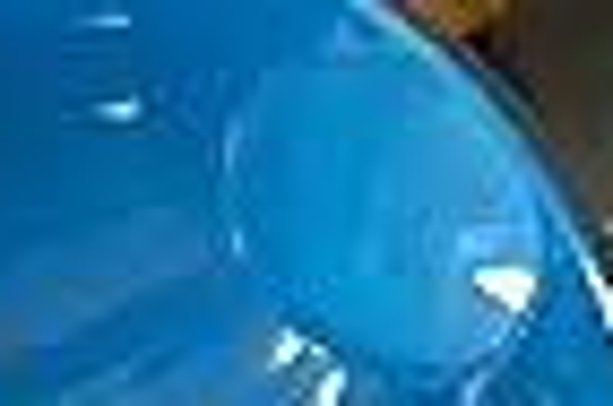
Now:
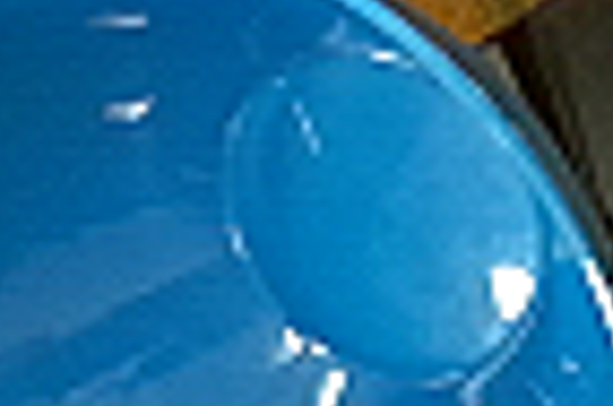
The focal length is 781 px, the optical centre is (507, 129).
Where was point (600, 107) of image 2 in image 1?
[556, 110]
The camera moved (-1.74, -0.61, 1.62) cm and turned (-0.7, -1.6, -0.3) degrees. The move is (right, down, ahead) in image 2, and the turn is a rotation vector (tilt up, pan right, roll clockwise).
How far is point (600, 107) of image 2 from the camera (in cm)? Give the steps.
In image 1: (556, 110)
Lens distortion: small
Without the rotation = (556, 110) rotated by (0.7, 1.6, 0.3) degrees = (578, 101)
Parallax in x = 578 − 600 = -22 px
Pixels from centre = 578 − 507 = 71 px
Depth = (focal length × move right − pixels from centre × move ahead) / parallax = (781 × (-1.74) − 71 × 1.62) / (-22) = (-1358.94 − 115.02) / (-22) = -1473.96 / (-22) = 67.0 cm
